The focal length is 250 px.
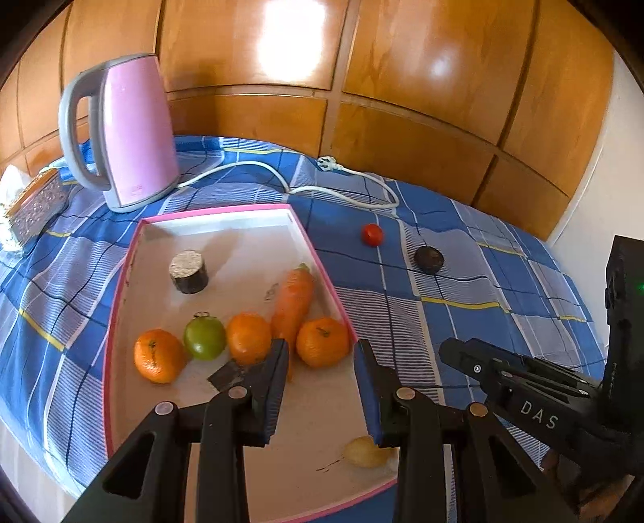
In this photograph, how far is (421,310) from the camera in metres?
0.25

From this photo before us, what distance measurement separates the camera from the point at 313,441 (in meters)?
0.14

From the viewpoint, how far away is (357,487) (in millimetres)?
122

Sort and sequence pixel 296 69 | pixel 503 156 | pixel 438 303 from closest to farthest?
pixel 438 303
pixel 296 69
pixel 503 156

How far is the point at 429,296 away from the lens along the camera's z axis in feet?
0.88

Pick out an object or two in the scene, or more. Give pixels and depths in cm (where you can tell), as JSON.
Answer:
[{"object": "pink-rimmed tray", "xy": [121, 282], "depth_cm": 16.7}, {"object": "green tomato", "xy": [204, 338], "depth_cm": 15.7}, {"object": "small yellowish fruit", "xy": [364, 453], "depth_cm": 13.2}, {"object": "pink kettle", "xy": [125, 133]}, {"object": "carrot", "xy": [294, 298], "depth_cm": 19.6}, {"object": "dark cut chunk", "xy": [188, 272], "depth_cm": 19.3}]

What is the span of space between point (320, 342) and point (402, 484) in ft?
0.41

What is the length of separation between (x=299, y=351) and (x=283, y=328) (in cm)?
2.2

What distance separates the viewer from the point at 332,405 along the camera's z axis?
165mm

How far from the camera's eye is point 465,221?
1.376ft

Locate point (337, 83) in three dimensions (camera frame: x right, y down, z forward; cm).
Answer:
(3.2, -36.4, 35.0)

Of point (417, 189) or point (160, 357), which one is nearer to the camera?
point (160, 357)

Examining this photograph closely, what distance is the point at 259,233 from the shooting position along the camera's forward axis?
0.28 m

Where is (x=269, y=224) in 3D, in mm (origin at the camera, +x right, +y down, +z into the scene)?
(-60, -67, 290)

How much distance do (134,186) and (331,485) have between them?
0.41 metres

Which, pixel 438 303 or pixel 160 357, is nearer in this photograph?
pixel 160 357

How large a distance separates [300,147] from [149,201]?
0.989ft

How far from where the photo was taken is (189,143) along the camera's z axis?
0.39 meters
